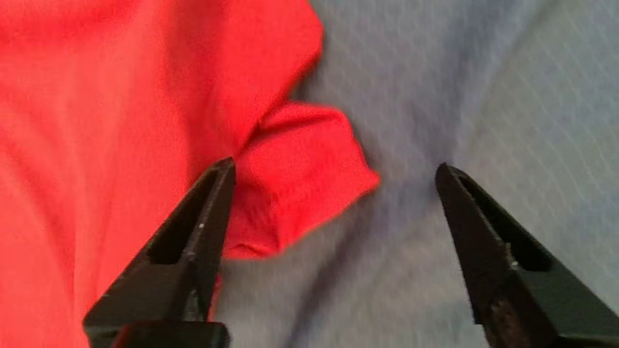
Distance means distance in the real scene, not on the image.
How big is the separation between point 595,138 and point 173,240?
0.169 m

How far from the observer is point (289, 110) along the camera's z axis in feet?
0.398

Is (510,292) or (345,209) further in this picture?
(345,209)

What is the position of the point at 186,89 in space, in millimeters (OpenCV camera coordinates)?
(-47, -32, 116)

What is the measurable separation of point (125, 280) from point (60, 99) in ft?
0.335

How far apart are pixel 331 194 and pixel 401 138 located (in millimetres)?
40

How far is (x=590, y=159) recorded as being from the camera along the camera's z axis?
0.134 meters

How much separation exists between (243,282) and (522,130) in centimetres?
14.2

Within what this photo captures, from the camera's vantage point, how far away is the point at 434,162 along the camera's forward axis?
136 mm

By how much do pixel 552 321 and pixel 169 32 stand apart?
0.138m

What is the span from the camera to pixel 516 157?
13.6 centimetres

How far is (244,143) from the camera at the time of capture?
0.122m

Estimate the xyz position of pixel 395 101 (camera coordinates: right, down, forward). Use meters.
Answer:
(0.035, -0.031, 0.131)

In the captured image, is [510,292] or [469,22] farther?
[469,22]

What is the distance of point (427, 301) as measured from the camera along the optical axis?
0.488 ft

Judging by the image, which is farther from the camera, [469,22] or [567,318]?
[469,22]

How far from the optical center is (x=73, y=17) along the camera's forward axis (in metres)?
0.119

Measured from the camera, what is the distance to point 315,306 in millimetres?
146

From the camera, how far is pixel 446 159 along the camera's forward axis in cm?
13.5

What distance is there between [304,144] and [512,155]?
0.092 m

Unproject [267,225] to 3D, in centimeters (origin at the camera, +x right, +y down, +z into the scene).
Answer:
(-1.8, 2.1, 12.8)
